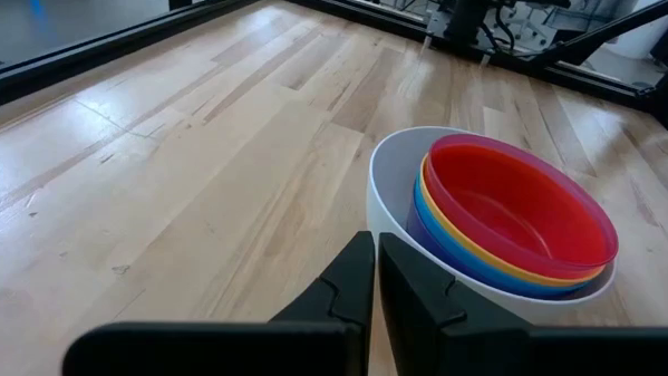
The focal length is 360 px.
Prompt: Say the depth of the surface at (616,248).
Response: around 190 mm

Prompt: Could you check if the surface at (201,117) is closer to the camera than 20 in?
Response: yes

